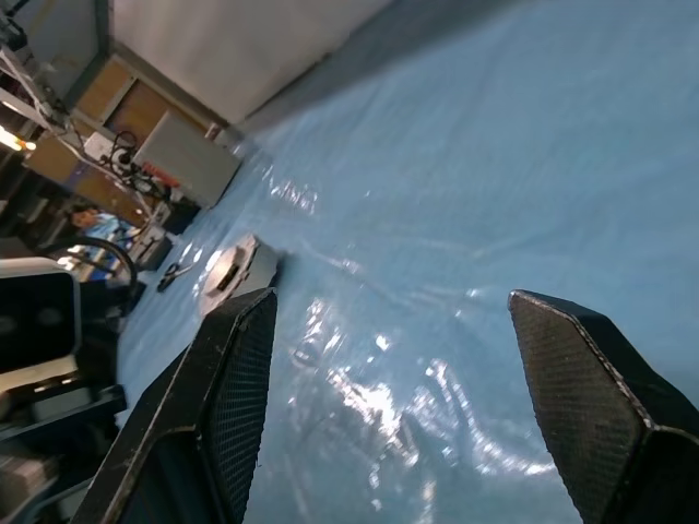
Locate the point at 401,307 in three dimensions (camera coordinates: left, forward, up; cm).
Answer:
(-3.2, 24.2, -2.4)

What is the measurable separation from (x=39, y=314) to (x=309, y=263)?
0.699 feet

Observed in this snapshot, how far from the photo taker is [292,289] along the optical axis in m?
0.364

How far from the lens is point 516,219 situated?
21.0 cm

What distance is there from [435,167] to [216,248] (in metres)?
0.427

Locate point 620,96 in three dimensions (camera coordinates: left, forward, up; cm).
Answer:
(-12.9, 20.1, 7.9)

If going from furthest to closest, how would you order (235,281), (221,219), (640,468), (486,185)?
(221,219), (235,281), (486,185), (640,468)

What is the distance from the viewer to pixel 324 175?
0.449m

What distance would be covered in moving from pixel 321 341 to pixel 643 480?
23.3cm

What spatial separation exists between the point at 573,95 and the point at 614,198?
81mm

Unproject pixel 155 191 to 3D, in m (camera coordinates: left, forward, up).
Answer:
(0.407, 0.925, 0.157)

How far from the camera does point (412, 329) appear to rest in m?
0.226

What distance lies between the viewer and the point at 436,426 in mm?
184

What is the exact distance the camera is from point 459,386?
0.185 meters

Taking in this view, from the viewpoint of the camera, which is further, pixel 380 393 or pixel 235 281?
pixel 235 281

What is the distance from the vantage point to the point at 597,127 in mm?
201

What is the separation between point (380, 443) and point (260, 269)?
0.224 m

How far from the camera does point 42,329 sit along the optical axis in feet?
0.581

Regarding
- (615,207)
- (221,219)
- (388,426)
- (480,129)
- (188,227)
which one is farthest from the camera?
(188,227)

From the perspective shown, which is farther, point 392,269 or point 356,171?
point 356,171

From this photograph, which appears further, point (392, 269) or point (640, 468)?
point (392, 269)

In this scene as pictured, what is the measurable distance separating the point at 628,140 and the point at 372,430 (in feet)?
0.573

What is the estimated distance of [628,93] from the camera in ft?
0.651
